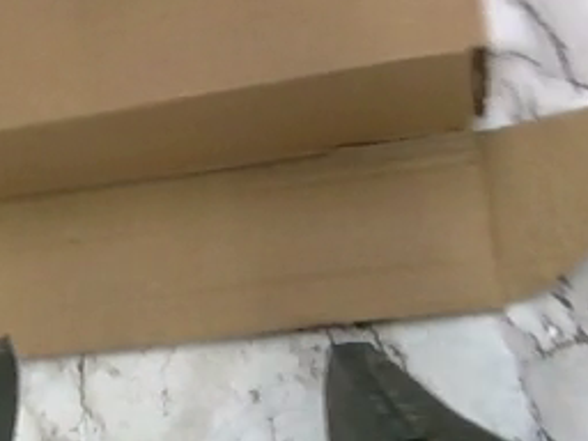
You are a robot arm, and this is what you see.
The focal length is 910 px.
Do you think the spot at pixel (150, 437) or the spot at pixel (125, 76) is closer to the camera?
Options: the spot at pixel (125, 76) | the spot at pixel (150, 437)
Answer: the spot at pixel (125, 76)
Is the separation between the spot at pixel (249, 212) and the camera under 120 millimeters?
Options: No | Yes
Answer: No
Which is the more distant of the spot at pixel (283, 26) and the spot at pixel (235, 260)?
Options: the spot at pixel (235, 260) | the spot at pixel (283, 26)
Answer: the spot at pixel (235, 260)
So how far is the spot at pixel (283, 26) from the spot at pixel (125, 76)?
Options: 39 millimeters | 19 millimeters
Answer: 39 millimeters
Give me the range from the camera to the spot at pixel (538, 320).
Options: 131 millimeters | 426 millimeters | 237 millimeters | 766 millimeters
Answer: 237 millimeters
